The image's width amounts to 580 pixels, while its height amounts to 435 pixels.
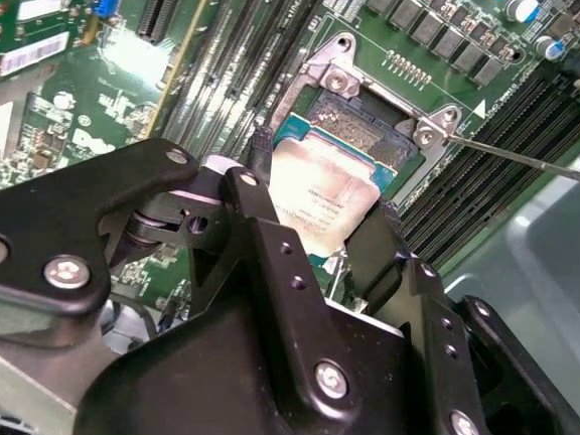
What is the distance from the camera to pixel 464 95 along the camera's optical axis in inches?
6.60

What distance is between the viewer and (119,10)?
0.504 ft

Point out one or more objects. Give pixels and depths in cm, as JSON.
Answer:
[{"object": "cpu", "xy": [320, 197], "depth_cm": 14.4}, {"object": "thin socket lever", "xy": [530, 161], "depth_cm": 13.2}, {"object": "open motherboard socket", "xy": [357, 117], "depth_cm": 17.1}]

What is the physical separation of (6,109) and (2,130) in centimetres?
1.2

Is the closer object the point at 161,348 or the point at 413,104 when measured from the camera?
the point at 161,348

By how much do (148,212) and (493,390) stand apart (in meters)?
0.09

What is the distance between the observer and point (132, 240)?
0.10 meters

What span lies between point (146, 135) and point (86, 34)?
0.05 m

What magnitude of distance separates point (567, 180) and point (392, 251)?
11.6 cm

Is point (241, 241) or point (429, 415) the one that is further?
point (241, 241)

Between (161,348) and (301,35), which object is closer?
(161,348)

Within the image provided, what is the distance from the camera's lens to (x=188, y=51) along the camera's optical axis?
15.8 centimetres

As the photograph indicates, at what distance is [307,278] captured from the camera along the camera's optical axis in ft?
0.26

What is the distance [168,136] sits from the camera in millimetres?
179

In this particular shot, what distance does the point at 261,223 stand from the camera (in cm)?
8.8

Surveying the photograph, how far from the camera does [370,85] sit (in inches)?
6.34

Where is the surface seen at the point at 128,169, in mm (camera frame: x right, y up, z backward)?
(-36, 11, -90)

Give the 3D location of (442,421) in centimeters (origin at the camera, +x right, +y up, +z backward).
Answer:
(2.5, -3.3, -6.5)
